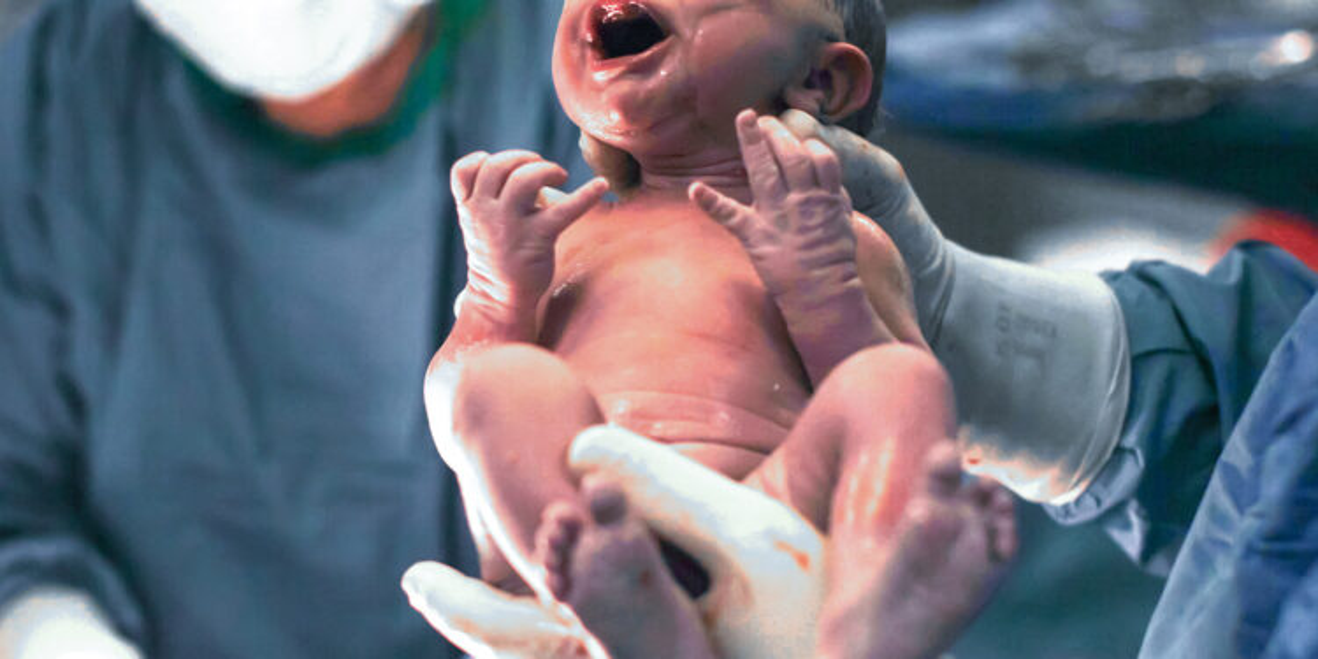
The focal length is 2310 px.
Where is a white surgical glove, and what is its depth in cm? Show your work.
Pixel: (1004, 336)
Edge pixels: (796, 111), (1099, 470)
Apparent span = √((1099 - 796)² + (470 - 111)²) = 470 px
Physical span ≈ 19.0 cm
Depth = focal length · physical span / apparent span = 2310 · 19.0 / 470 = 93.4 cm
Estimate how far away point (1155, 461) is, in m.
0.937
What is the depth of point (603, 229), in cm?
75.0
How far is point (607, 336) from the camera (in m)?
0.701
